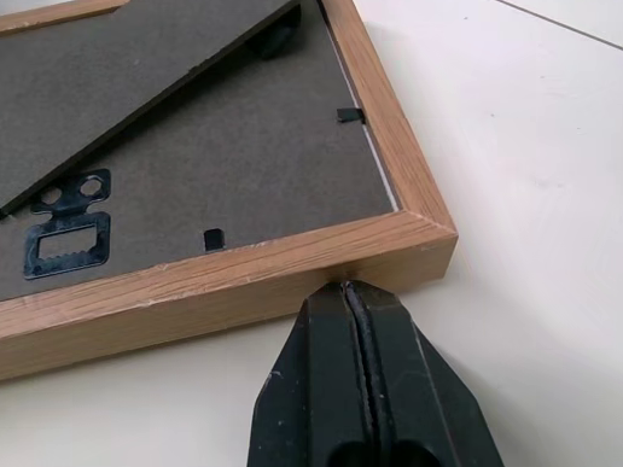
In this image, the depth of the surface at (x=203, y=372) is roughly 4.3 inches.
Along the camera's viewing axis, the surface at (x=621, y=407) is 3.9 inches out.
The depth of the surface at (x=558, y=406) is 4.0 inches.
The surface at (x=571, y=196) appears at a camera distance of 5.1 inches.
